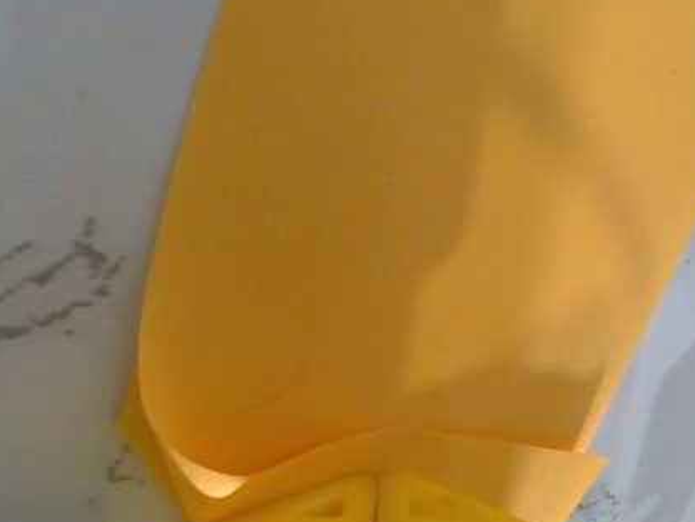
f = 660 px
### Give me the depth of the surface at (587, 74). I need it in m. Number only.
0.089

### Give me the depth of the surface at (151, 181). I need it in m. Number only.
0.056

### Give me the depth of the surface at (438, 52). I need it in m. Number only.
0.071

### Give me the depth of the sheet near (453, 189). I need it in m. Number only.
0.080

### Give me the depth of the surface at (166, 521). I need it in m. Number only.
0.069

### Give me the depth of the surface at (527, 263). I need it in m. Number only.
0.095

